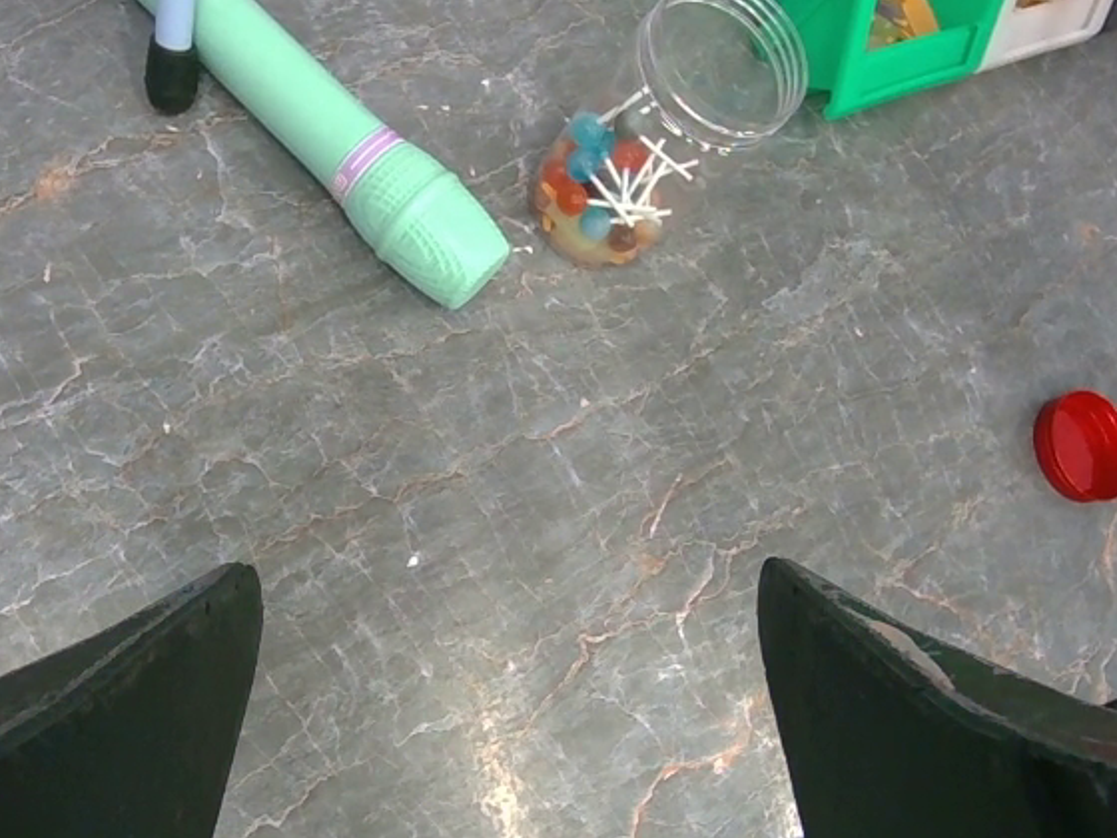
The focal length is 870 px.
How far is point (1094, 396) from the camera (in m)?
0.488
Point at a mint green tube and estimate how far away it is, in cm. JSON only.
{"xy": [429, 230], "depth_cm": 33.2}
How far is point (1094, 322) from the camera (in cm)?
52.1
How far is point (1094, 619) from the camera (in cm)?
47.1
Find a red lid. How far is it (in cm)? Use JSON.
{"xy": [1086, 451], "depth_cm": 48.4}
